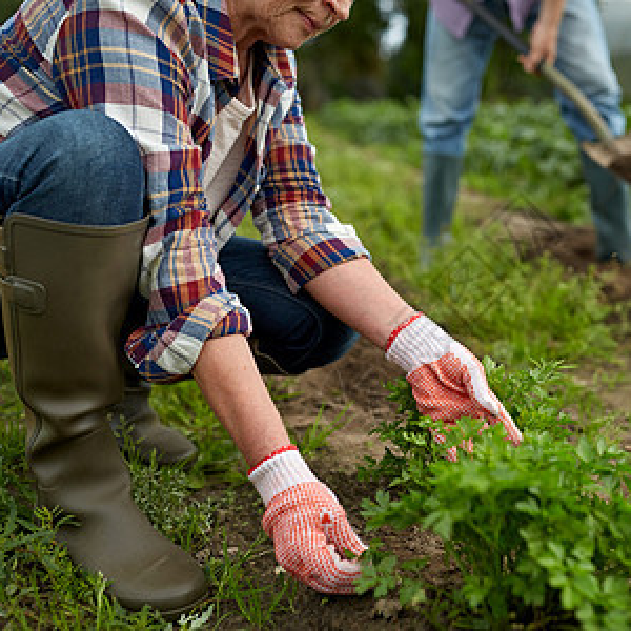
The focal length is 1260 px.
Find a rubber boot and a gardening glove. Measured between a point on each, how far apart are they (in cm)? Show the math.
Rubber boot: at (76, 398), depth ~ 133.9 cm
Gardening glove: at (306, 524), depth ~ 126.5 cm
Gap across the image ~ 28.0 cm
Depth gap = 133.9 - 126.5 = 7.4 cm
Straight-line distance = sqrt(gap across the image**2 + depth gap**2) = sqrt(28.0**2 + 7.4**2) = 29.0 cm
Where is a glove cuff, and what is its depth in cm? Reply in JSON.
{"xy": [280, 474], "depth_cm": 128.7}
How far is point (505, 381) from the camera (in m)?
1.40
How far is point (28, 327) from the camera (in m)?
1.31
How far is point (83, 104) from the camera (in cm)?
131.4
